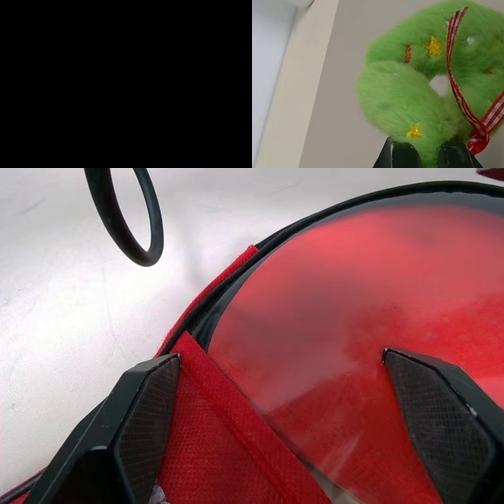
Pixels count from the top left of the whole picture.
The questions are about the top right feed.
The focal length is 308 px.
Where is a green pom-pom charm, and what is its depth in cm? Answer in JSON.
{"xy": [411, 89], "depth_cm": 8.6}
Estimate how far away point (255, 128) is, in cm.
64.9
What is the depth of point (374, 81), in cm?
8.9
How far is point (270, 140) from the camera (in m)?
0.575
